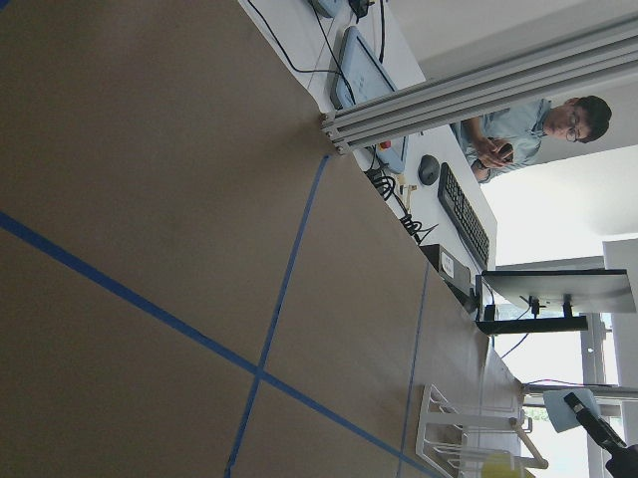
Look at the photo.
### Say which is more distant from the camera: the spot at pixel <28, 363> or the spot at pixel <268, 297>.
the spot at pixel <268, 297>

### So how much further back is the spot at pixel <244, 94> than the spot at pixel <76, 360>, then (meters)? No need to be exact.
approx. 0.21 meters

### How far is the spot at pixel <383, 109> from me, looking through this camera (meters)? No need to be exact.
approx. 0.65 meters

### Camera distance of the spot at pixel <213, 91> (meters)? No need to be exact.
approx. 0.54 meters

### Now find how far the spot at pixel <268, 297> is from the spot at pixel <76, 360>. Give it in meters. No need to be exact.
approx. 0.24 meters

